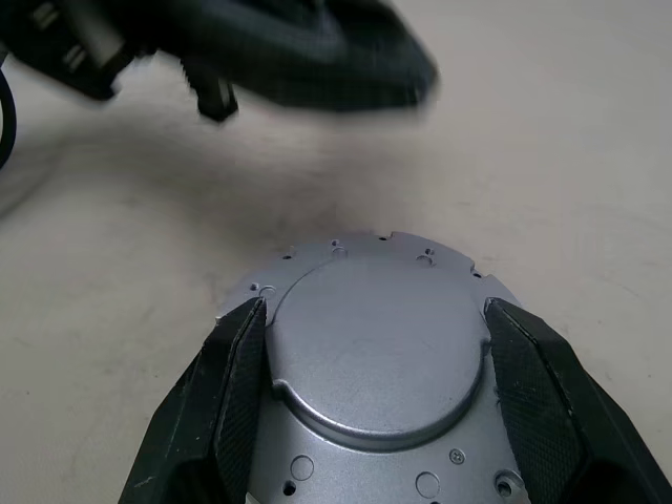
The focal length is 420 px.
the motor housing at x=373, y=368 camera range: 3.7 inches
the point at x=465, y=233 depth from viewpoint: 7.2 inches
distance from camera to the point at x=491, y=373: 3.8 inches
farther one between the point at x=479, y=478 and the point at x=610, y=287: the point at x=610, y=287
the point at x=529, y=468 camera depth: 3.0 inches
the point at x=222, y=417 distance from lens: 2.6 inches
